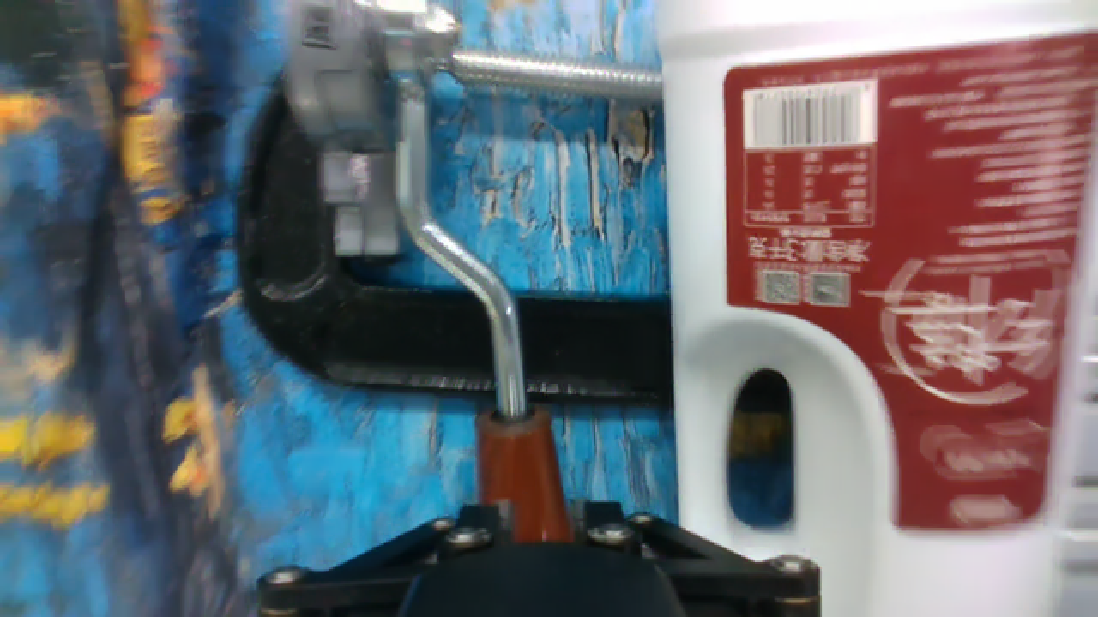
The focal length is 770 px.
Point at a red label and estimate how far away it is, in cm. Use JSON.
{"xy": [910, 155], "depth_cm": 19.6}
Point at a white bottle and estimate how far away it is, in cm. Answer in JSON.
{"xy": [879, 120], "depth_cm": 19.5}
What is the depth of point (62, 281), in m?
0.309
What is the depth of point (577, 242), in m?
0.318
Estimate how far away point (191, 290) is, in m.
0.308
